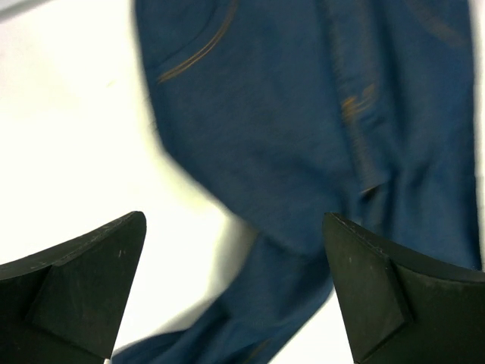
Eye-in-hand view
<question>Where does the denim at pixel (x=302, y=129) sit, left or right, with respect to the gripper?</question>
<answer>right</answer>
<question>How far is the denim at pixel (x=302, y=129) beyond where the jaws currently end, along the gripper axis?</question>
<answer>15 centimeters</answer>
